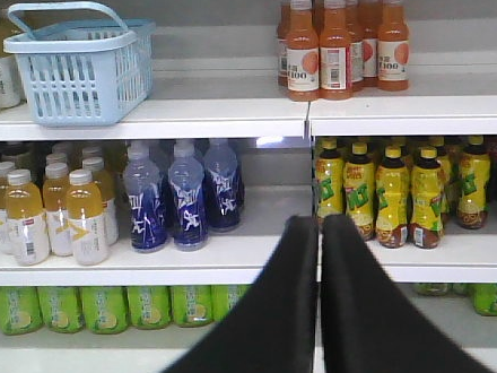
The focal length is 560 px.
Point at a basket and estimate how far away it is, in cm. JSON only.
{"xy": [86, 72], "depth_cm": 92.9}
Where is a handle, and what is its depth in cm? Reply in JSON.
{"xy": [101, 7], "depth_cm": 91.8}
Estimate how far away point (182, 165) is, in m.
1.102
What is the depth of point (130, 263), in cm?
109.6
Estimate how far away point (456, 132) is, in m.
0.976
